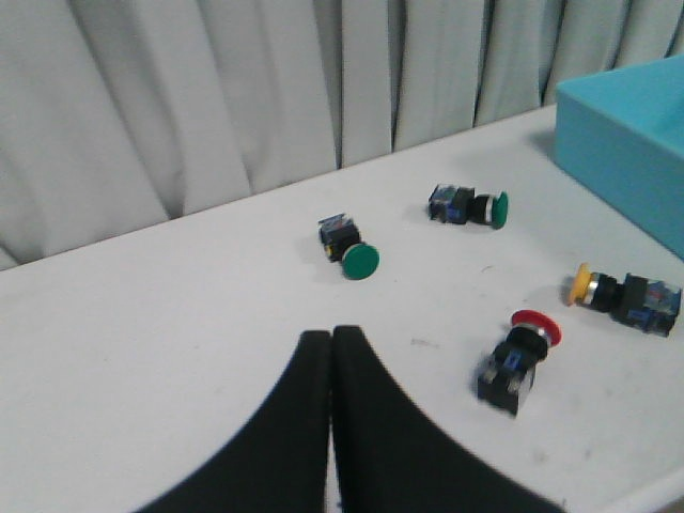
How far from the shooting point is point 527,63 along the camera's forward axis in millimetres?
699

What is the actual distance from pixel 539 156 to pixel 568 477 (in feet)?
1.376

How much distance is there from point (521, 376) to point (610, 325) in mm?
126

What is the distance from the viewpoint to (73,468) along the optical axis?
382 mm

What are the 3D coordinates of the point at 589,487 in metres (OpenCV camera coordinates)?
(0.157, 0.162, 0.335)

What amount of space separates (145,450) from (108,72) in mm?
344

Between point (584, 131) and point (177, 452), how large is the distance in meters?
0.501

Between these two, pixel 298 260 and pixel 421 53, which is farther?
pixel 421 53

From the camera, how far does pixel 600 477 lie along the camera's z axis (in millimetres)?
340

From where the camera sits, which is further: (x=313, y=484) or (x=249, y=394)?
(x=249, y=394)

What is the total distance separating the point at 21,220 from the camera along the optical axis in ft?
1.804

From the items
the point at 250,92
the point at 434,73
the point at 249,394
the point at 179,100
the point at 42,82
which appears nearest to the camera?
the point at 249,394

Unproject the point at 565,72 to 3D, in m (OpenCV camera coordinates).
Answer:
(0.313, -0.225, 0.739)

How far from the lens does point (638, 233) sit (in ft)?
1.729

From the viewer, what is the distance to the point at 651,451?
350 mm

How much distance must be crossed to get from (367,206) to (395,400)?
0.530m

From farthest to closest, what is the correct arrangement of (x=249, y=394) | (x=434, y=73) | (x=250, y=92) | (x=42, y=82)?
(x=434, y=73) > (x=250, y=92) > (x=42, y=82) > (x=249, y=394)

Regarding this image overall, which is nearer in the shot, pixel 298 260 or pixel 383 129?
pixel 298 260

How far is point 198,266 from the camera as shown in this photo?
0.548m

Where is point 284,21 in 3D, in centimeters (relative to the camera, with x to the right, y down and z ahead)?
(-5.8, -21.2, 52.8)

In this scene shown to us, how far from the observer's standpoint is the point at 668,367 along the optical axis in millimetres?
400

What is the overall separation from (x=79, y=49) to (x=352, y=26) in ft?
0.865

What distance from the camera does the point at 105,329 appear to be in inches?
19.22
